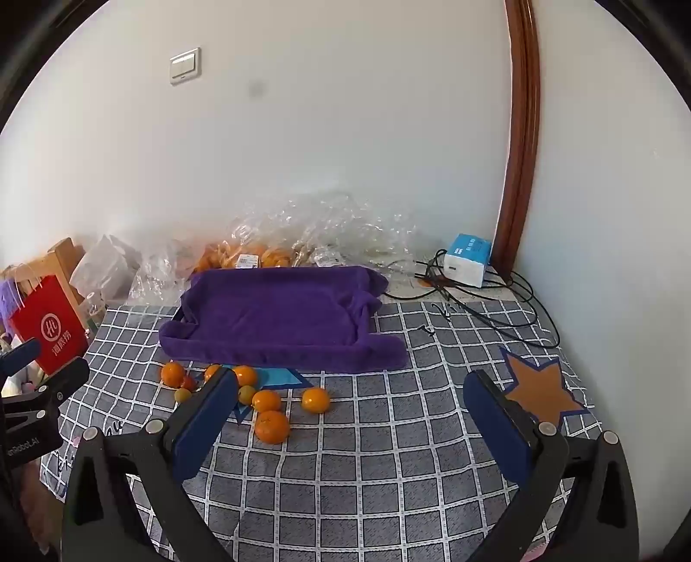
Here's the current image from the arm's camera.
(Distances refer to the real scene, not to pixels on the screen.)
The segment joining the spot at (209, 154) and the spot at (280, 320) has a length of 45 centimetres.
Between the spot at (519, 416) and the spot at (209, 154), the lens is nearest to the spot at (519, 416).
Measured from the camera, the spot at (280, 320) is 43 centimetres away.
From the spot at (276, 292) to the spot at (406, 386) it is 30 centimetres.
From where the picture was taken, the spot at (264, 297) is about 49 centimetres away.
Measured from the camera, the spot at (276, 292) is 50 centimetres away.
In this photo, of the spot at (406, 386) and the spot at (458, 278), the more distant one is the spot at (458, 278).
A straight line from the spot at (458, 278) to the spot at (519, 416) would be 50 centimetres long.
